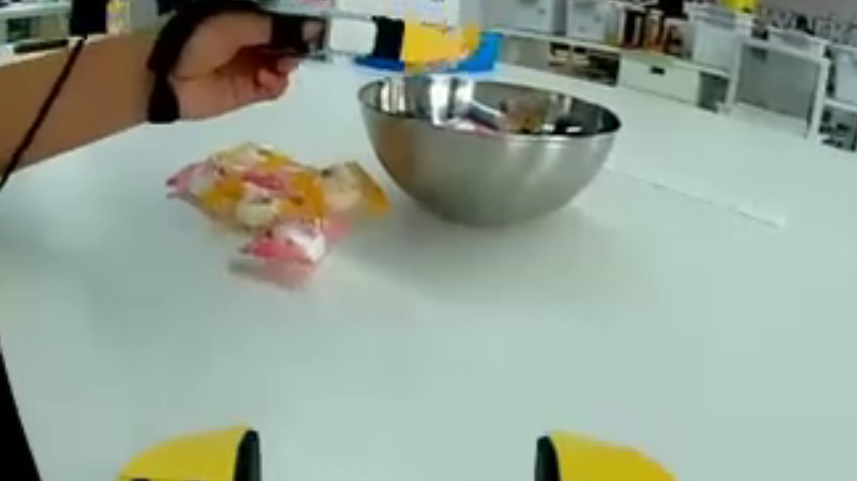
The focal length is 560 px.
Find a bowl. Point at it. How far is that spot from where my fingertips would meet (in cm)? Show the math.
Where the fingertips would meet: pixel (456, 395), depth ≈ 12.8 cm
Bowl: pixel (493, 154), depth ≈ 33.5 cm
Forward = object depth − fingertip depth = 33.5 − 12.8 = 20.7 cm
Right of the fingertips ≈ 3.9 cm
Down from the fingertips ≈ -6.3 cm
Straight-line distance = √(forward² + right² + down²) = √(20.7² + 3.9² + (-6.3)²) = 22.0 cm
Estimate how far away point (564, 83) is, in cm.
116.0
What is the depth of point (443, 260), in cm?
36.4
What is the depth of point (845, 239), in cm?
43.6
